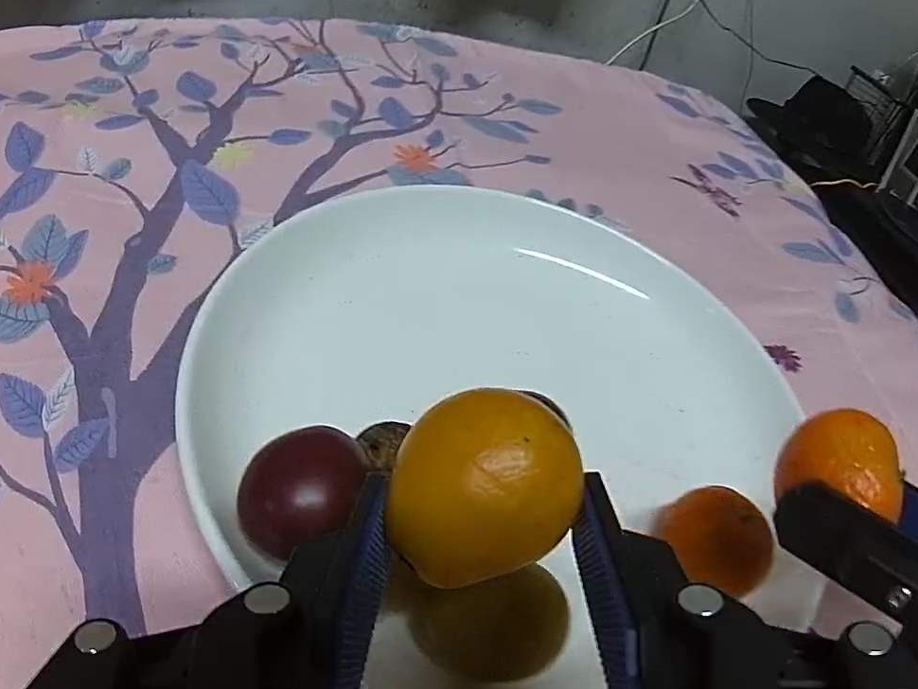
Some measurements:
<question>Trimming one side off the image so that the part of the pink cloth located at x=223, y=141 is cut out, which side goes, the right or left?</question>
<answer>left</answer>
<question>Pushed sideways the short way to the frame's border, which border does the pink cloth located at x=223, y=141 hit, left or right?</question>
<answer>left</answer>
